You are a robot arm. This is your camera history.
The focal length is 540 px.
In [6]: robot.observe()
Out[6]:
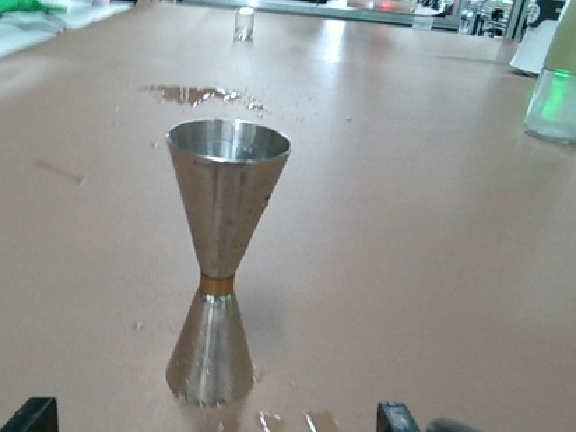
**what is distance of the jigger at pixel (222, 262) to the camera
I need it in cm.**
About 21.8 cm.

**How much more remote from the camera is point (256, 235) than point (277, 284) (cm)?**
5.4 cm more distance.

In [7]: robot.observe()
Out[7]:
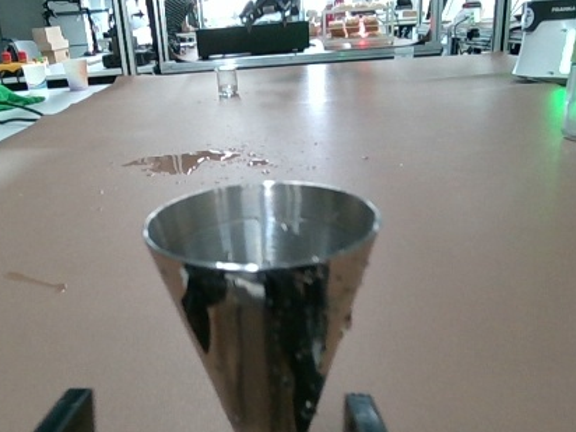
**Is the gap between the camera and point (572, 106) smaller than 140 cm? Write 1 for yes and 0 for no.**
1

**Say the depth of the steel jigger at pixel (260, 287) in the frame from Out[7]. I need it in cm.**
9.0 cm.

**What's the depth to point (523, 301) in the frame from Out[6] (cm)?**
About 35.7 cm from the camera.

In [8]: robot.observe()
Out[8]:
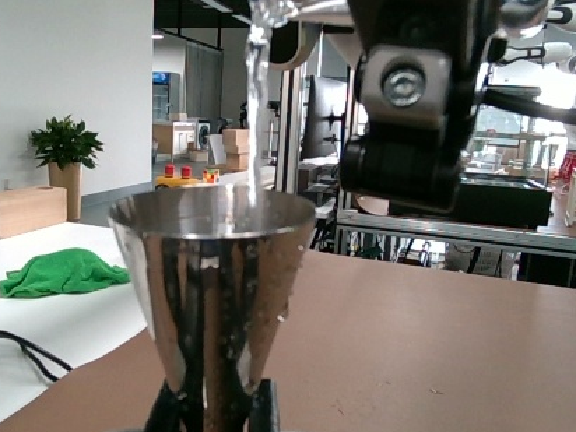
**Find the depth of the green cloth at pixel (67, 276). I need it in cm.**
It's 90.3 cm away.

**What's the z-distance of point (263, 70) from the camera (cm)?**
I'd say 19.1 cm.

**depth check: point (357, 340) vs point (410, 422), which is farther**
The farther one is point (357, 340).

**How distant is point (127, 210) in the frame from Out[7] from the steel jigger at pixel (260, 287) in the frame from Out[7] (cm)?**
Straight line: 42.0 cm.

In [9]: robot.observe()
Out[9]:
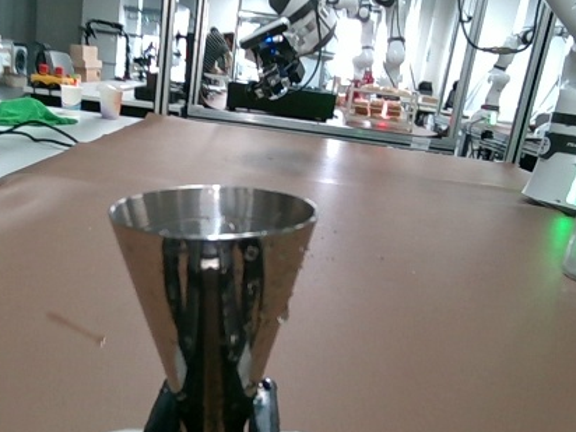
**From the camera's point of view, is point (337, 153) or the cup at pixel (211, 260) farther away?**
Probably point (337, 153).

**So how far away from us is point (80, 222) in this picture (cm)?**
Close to 61.3 cm.

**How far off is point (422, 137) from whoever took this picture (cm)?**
Maybe 243.3 cm.

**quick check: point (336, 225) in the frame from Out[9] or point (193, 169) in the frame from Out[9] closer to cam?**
Going with point (336, 225) in the frame from Out[9].

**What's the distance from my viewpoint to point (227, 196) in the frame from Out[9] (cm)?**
13.7 cm, roughly.

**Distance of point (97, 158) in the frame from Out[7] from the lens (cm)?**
Roughly 68.4 cm from the viewpoint.

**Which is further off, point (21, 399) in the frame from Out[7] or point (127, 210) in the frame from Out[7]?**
point (127, 210) in the frame from Out[7]

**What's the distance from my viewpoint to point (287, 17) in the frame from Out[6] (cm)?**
Roughly 171.2 cm.

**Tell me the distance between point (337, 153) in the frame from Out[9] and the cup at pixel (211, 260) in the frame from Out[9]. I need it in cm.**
141.3 cm or so.

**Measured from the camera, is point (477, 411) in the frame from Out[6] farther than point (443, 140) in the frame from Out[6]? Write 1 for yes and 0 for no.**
0

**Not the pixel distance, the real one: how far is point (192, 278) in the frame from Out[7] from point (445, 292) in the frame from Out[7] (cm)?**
Approximately 24.7 cm.

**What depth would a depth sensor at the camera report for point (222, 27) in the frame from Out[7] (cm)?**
Depth: 228.7 cm.

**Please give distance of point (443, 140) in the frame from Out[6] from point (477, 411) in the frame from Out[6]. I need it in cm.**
roughly 46.0 cm

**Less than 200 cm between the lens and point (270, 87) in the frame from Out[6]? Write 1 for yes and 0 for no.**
1

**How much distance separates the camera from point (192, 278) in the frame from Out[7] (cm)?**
Looks like 10.3 cm.

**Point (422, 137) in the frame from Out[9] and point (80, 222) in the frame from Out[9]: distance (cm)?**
They're about 203.1 cm apart.

